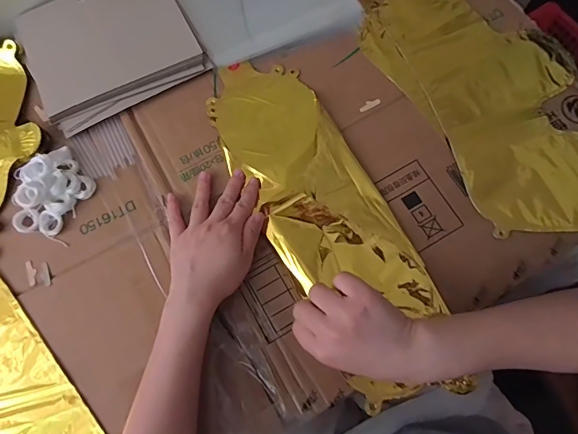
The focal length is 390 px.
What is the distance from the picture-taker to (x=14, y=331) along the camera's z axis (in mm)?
395

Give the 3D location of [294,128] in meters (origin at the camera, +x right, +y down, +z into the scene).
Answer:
(0.006, -0.103, 0.454)

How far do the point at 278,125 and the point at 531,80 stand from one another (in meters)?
0.31

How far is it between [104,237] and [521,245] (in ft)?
1.49

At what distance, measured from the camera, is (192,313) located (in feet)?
1.14

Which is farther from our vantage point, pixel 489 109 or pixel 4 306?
pixel 489 109

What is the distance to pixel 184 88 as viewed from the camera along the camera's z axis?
1.571 ft

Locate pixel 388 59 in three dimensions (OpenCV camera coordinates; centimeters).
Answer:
(12.5, -19.7, 48.8)

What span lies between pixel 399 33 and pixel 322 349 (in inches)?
15.93

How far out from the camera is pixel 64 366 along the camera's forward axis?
38.7cm

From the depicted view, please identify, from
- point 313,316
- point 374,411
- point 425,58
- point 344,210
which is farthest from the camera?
point 425,58

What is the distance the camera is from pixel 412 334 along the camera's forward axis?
325 mm

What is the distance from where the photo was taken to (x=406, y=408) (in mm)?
499

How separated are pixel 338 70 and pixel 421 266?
0.26 m

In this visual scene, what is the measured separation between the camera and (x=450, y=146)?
1.488 ft

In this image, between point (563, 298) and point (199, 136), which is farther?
point (199, 136)

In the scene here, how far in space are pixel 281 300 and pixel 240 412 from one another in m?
0.12

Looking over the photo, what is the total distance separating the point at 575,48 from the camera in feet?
2.76

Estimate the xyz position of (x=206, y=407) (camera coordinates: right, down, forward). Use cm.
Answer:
(-8.1, 18.7, 38.2)

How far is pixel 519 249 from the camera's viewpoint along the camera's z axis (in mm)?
423

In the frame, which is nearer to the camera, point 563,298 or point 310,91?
point 563,298

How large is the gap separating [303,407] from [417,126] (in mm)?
335

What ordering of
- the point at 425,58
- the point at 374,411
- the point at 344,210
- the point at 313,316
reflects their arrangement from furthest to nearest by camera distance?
the point at 425,58 > the point at 344,210 > the point at 374,411 > the point at 313,316
